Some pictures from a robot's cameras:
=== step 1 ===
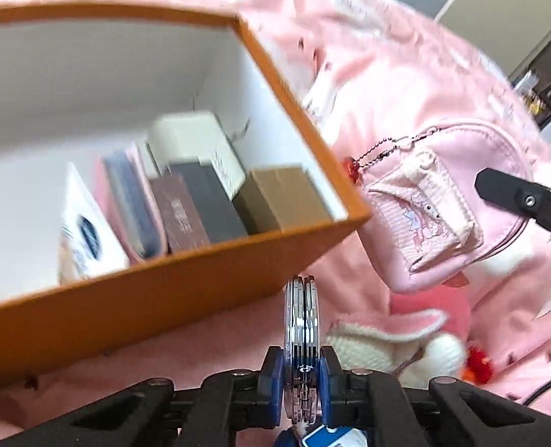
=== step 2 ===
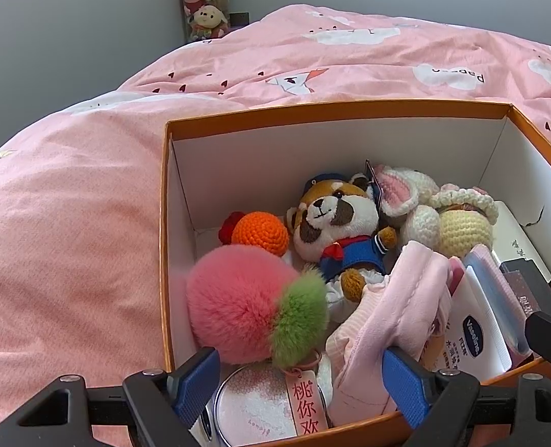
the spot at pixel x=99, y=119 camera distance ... 352 mm
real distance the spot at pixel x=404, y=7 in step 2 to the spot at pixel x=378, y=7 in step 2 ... 146 mm
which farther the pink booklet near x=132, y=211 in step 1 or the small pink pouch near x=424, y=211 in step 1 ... The small pink pouch
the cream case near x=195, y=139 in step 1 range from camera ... 317 mm
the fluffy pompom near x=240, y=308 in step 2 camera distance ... 213 mm
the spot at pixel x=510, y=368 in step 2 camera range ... 144 mm
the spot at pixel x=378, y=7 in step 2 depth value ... 1812 mm
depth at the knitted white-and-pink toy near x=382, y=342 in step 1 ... 242 mm
